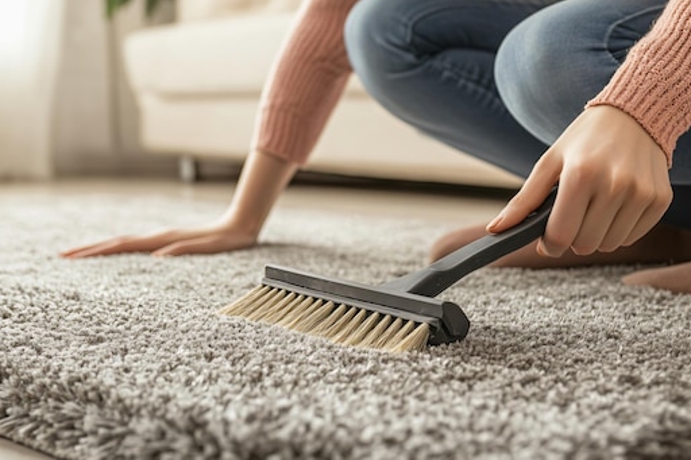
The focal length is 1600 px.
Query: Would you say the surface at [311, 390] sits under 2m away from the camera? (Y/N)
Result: Y
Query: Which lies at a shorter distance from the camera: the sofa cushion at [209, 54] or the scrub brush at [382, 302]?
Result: the scrub brush
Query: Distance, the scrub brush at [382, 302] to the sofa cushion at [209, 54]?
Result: approx. 2.00m
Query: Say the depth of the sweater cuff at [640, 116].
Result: approx. 1.24m
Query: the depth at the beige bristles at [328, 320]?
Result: approx. 1.30m
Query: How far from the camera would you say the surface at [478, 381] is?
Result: approx. 1.20m
